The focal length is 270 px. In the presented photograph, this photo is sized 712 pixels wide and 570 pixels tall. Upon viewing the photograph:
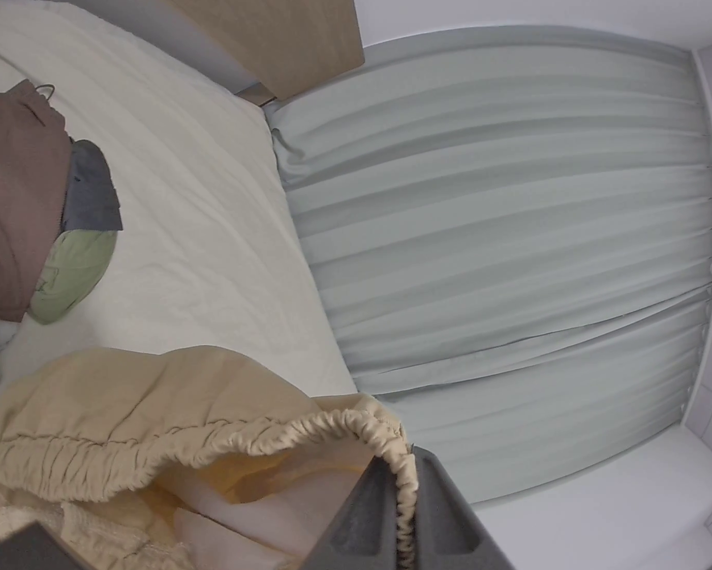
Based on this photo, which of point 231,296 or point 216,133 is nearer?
point 231,296

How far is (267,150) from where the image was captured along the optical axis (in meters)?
1.031

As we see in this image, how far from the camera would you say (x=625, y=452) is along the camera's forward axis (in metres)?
1.188

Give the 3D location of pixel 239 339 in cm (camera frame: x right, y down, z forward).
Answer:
(-28.1, 12.4, 61.8)

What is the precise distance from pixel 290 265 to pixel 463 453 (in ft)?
4.762

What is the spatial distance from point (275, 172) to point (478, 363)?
1.278m

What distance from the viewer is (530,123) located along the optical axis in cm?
91.7

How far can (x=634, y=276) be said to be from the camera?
98.1cm

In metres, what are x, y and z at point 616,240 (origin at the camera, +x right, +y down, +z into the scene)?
(1.287, -0.268, 0.961)

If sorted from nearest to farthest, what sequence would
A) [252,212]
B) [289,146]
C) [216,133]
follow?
[216,133], [252,212], [289,146]

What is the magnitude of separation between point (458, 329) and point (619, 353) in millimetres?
1045

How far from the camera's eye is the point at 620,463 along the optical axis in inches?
45.52

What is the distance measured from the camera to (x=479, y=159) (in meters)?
1.010

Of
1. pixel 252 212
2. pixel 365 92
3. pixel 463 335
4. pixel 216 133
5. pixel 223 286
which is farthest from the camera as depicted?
pixel 463 335

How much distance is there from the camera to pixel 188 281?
1.669 ft

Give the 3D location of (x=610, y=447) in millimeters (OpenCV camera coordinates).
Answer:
(1856, 1187, 1199)

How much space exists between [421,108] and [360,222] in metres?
0.544

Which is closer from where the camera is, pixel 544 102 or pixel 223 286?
pixel 223 286

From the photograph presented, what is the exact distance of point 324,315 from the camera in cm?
124.7

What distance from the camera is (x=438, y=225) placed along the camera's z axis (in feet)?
3.677

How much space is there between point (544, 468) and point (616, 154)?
199.3 cm

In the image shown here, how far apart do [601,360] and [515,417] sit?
614 mm

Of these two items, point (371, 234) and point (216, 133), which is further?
point (371, 234)
